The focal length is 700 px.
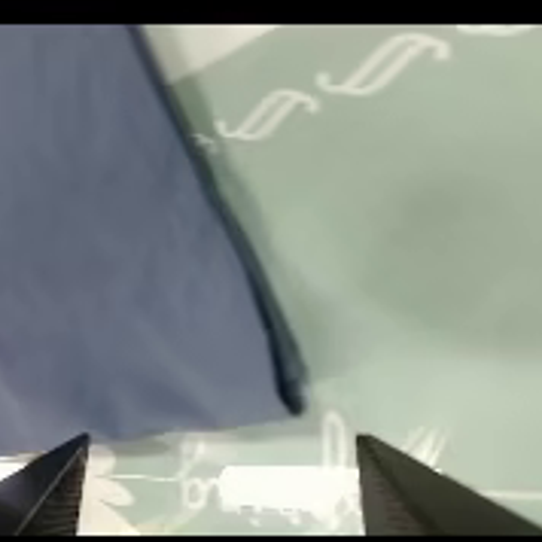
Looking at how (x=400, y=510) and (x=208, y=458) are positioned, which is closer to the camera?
(x=400, y=510)

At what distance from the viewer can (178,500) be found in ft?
0.950

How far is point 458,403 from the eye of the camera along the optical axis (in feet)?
0.640

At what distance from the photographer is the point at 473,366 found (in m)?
0.188

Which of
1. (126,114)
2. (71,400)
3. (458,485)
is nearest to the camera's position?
(458,485)

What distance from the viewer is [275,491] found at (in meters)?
0.251

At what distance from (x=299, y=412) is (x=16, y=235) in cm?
13.8

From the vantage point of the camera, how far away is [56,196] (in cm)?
25.5

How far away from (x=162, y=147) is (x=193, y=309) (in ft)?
0.181

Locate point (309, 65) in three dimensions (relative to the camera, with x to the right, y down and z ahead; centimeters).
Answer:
(1.0, -5.3, 18.5)

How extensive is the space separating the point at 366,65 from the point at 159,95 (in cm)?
6.6

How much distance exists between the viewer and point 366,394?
21.2cm

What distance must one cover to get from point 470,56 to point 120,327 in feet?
0.520

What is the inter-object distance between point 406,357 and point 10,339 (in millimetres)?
196

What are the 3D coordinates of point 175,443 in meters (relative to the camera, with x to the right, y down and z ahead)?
(-0.039, 0.070, 0.277)

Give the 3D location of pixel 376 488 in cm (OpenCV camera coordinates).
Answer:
(2.7, 5.6, 17.8)

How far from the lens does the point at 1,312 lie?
310 mm

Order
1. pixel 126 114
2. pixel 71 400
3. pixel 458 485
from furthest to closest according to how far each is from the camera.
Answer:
pixel 71 400 > pixel 126 114 > pixel 458 485

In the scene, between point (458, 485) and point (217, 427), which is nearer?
point (458, 485)

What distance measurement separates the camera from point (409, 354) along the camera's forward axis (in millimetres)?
199

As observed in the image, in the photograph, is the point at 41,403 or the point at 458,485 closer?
the point at 458,485

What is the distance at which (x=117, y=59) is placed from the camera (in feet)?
0.705

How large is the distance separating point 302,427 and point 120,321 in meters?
0.081
